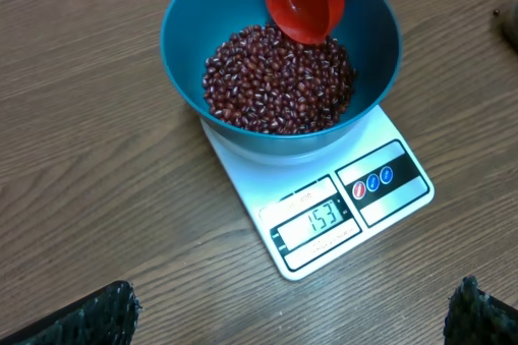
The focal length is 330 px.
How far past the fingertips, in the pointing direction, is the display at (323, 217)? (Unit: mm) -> 159mm
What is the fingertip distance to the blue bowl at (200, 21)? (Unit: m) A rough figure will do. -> 0.24m
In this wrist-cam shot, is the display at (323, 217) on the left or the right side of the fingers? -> right
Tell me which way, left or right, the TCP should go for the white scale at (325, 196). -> right
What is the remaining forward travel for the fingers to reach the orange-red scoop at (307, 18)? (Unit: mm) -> 249mm
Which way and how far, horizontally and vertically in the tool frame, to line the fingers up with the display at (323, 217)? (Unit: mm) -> right by 20mm and down by 70mm
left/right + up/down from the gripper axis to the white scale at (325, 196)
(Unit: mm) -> right by 22mm and down by 57mm
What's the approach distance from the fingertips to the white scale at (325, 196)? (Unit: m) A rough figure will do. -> 0.17m
